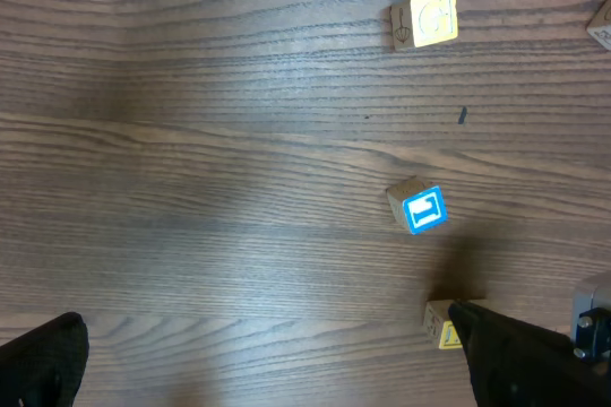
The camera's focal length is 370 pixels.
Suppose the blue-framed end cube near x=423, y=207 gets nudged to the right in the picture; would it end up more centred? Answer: No.
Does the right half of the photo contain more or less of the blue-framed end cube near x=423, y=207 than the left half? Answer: More.
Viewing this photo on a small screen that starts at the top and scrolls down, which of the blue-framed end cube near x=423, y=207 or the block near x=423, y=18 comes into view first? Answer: The block.
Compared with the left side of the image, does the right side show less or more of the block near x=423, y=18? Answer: More.
